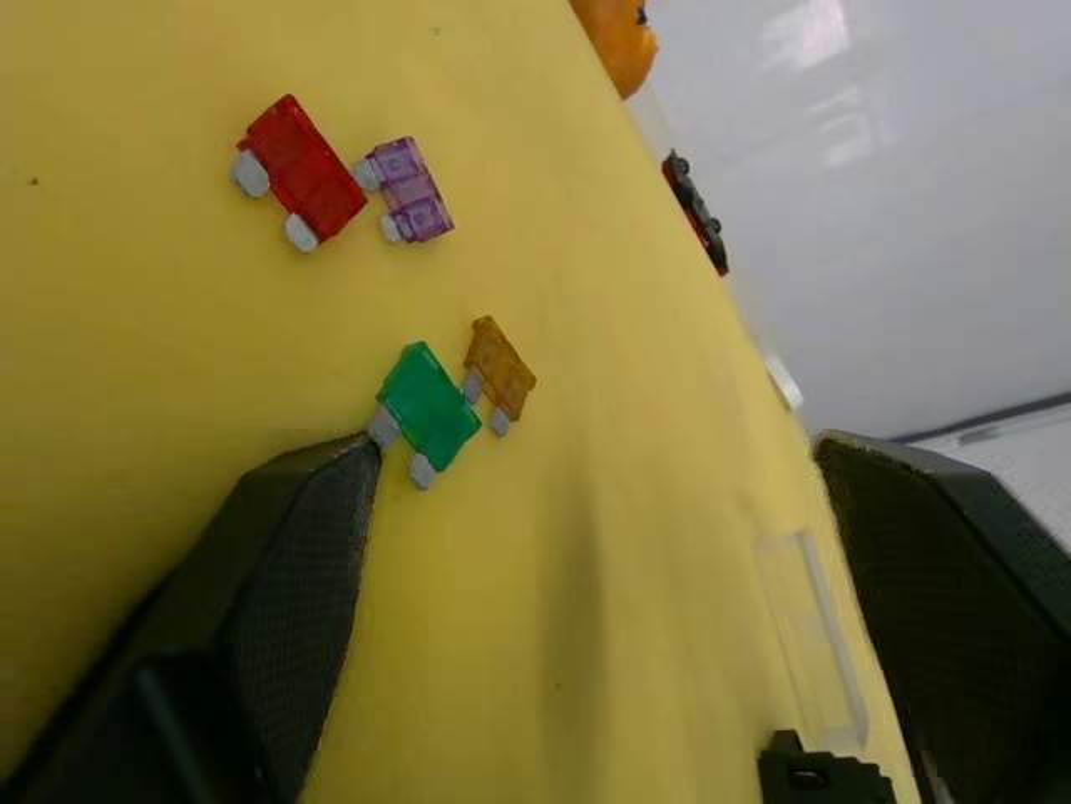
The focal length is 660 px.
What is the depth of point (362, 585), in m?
0.091
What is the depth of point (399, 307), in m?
0.120
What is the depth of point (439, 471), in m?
0.113
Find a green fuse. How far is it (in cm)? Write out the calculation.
Pixel: (427, 409)
Edge pixels: (387, 377), (456, 452)
Size in the image = sqrt((456 - 387)^2 + (452 - 377)^2) = 102 px
Actual size: about 1.8 cm
Distance from the camera = focal length * actual size / size in the image = 660 * 1.8 / 102 = 11.6 cm
